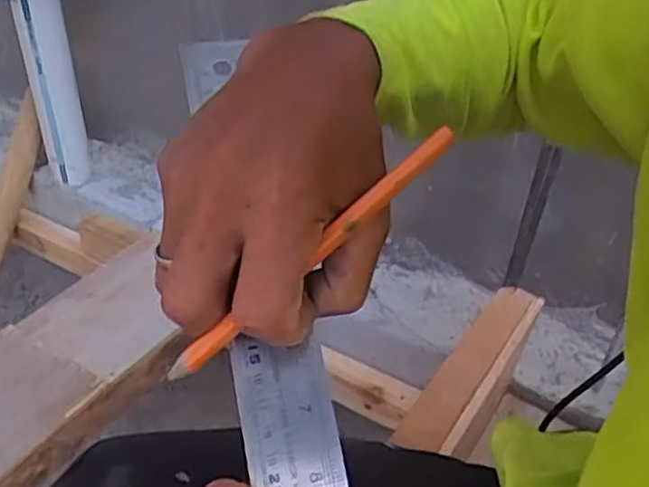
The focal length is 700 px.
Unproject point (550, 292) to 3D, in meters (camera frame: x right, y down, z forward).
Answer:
(0.350, 0.076, 1.078)

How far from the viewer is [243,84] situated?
282 mm

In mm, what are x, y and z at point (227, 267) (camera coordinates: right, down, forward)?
(-34, 8, 246)

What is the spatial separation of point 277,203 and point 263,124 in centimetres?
4.1

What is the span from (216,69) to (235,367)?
14.0 cm

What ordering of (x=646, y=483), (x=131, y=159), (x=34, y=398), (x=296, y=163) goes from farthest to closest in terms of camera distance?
(x=131, y=159), (x=34, y=398), (x=646, y=483), (x=296, y=163)

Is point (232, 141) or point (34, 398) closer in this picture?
point (232, 141)

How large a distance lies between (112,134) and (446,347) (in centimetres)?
88.1

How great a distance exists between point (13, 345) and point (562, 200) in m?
0.82

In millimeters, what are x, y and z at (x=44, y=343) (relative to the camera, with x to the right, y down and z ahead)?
(-404, 144, 1004)

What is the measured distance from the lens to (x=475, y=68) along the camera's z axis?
36.9 centimetres

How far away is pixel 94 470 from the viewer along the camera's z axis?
0.42 metres

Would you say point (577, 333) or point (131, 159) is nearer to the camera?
point (577, 333)

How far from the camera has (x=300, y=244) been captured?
234 mm

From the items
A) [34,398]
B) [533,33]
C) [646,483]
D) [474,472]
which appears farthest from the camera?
[34,398]

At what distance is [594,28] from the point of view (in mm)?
331

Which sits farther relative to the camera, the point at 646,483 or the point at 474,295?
the point at 474,295

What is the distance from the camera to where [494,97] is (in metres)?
0.39

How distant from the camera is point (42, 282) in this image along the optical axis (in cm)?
164.8

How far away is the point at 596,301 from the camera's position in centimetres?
103.0

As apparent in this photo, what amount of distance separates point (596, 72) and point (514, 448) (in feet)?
0.83

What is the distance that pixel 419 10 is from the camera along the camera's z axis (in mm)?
344

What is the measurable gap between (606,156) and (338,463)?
24.2 cm
